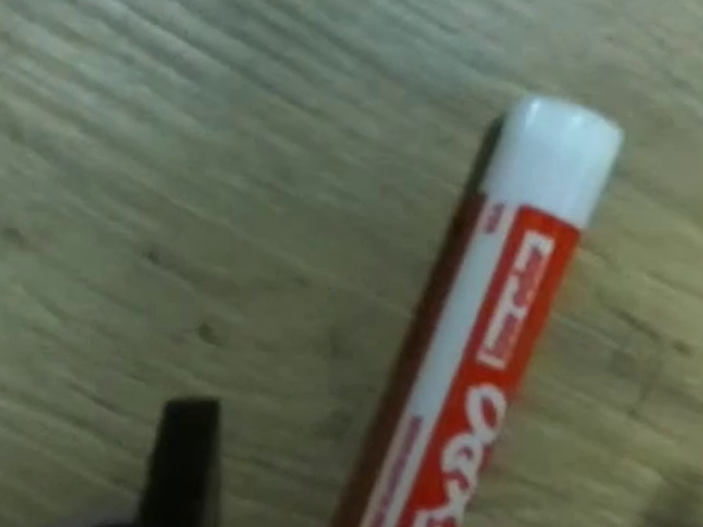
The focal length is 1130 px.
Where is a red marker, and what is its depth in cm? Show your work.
Location: (458, 401)
Edge pixels: (404, 347), (515, 393)
Span in the image = √((515 - 404)² + (393 - 347)²) = 120 px
Actual span ≈ 1.9 cm
Depth = focal length · actual span / span in the image = 1130 · 1.9 / 120 = 17.9 cm
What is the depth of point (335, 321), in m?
0.19
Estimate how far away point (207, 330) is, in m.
0.19
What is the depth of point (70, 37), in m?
0.18
